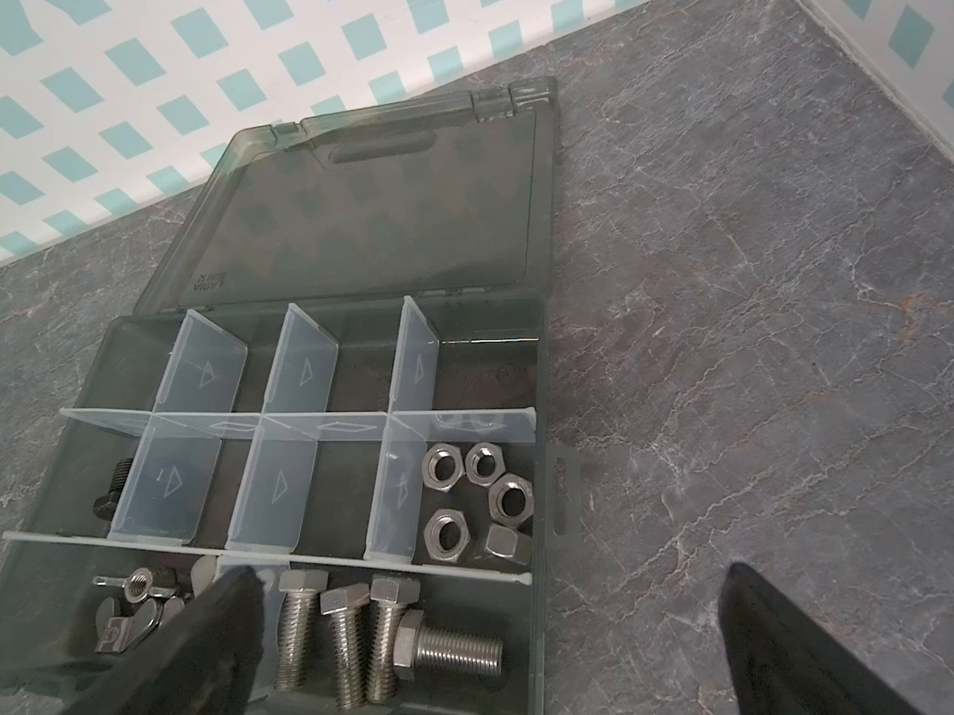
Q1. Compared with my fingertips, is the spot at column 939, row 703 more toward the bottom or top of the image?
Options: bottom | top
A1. bottom

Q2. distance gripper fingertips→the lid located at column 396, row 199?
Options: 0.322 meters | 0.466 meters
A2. 0.322 meters

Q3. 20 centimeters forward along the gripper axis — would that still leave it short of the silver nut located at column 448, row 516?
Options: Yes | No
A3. No

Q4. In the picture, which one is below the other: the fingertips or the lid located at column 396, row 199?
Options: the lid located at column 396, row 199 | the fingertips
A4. the fingertips

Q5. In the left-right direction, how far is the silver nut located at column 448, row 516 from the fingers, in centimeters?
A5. left by 2.0 centimeters

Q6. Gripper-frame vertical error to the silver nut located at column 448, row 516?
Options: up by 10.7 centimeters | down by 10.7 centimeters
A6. down by 10.7 centimeters

